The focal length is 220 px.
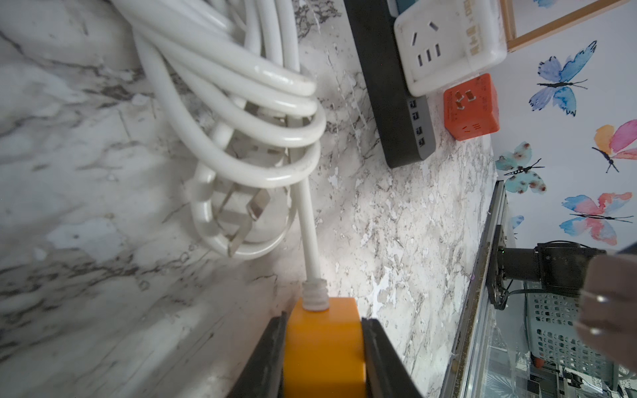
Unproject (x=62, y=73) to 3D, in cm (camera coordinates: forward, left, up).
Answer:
(7.2, 8.3, 3.9)

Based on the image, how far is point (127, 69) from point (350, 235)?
14.3 cm

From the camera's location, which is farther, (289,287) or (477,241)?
(477,241)

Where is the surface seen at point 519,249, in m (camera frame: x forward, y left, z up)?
(0.457, -0.405, -0.090)

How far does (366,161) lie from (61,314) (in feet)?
0.585

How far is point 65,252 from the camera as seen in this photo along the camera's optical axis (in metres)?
0.070

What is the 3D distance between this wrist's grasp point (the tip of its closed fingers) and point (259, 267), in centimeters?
4.2

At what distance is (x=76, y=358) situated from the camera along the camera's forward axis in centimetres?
7.0

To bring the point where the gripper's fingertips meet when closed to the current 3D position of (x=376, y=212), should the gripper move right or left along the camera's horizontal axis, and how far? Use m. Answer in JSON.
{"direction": "right", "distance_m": 0.047}

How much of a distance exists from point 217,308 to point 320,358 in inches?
2.05

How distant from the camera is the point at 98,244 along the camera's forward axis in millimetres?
75

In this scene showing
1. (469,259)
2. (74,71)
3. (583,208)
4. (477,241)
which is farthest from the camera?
(583,208)

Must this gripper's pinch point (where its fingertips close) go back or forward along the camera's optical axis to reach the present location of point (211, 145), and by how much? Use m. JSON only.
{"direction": "back", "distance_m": 0.022}

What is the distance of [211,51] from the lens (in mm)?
71

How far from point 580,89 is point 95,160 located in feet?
2.741

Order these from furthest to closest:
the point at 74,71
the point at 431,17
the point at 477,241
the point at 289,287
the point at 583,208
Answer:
1. the point at 583,208
2. the point at 477,241
3. the point at 431,17
4. the point at 289,287
5. the point at 74,71

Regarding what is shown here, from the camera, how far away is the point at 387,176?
8.24 inches

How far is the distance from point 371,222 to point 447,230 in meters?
0.181

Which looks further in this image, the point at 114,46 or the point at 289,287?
the point at 289,287

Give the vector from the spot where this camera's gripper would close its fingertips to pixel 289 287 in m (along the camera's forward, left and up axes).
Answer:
(0.031, 0.018, 0.006)

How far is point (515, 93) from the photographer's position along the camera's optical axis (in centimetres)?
57.6

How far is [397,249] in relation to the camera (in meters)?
0.211

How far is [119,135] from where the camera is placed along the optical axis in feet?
0.263

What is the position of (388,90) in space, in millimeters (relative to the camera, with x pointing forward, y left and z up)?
(191, -57, 90)

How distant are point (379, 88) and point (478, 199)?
385 mm

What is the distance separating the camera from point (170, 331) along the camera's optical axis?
8.7 cm

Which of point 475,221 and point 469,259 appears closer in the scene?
point 469,259
